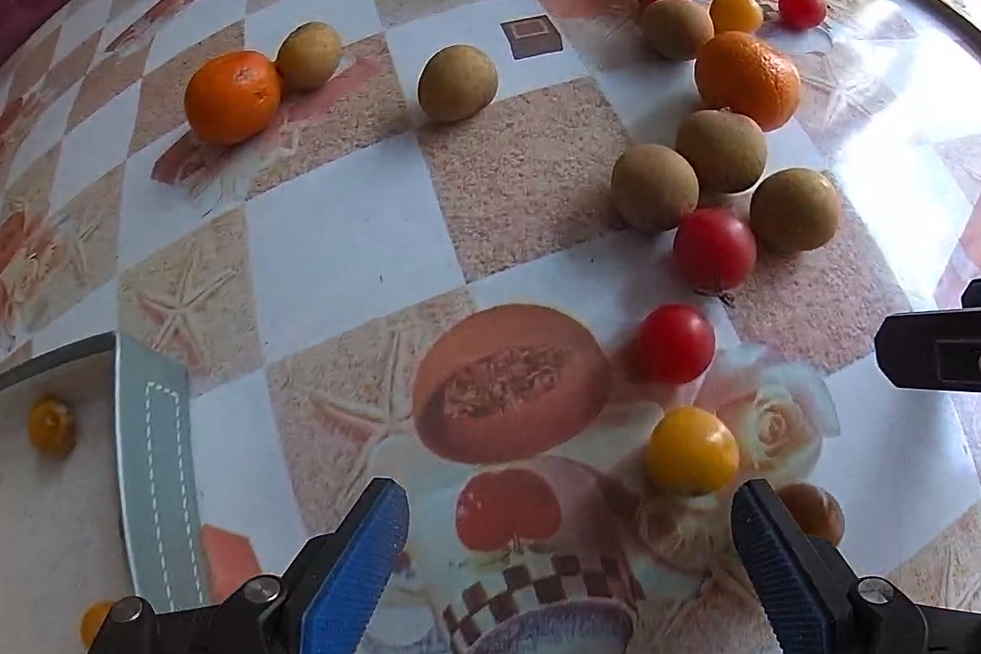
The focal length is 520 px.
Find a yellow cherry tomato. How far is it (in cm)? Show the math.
Pixel: (690, 450)
Edge pixels: (686, 492), (702, 409)
Apparent size = √((702 - 686)² + (492 - 409)²) = 85 px
True size ≈ 2.0 cm
Distance from the camera = focal length × true size / apparent size = 520 × 2.0 / 85 = 12.2 cm
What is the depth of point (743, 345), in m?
0.139
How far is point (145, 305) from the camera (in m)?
0.138
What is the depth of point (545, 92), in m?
0.164
